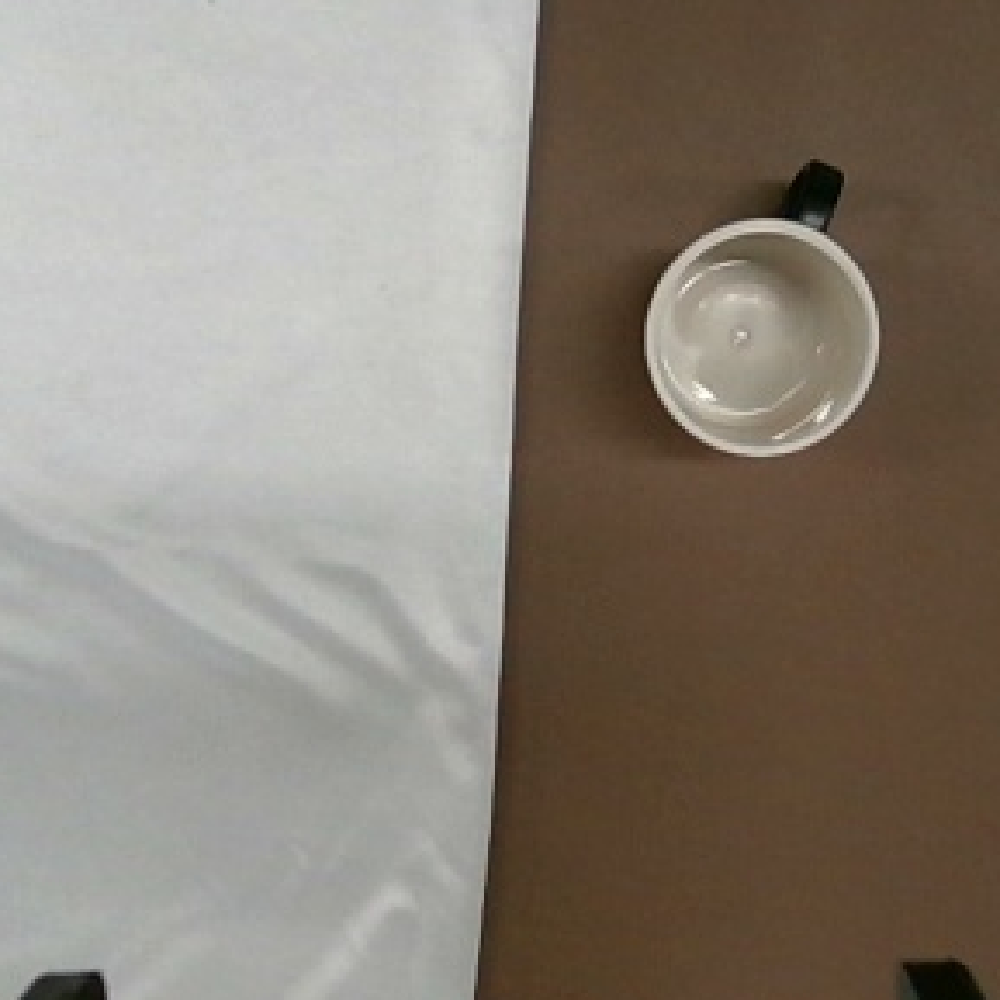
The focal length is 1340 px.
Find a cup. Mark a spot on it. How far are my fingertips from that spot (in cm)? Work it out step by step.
Where the fingertips would meet: pixel (508, 987), depth ~ 16.4 cm
Cup: pixel (762, 330), depth ~ 62.1 cm
Ahead = object depth - fingertip depth = 62.1 - 16.4 = 45.7 cm
Right of the fingertips ~ 8.8 cm
Down from the fingertips ~ -13.8 cm
Total distance = sqrt(ahead**2 + right**2 + down**2) = sqrt(45.7**2 + 8.8**2 + (-13.8)**2) = 48.5 cm
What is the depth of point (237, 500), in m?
0.632
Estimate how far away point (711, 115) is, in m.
0.611
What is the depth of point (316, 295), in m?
0.620
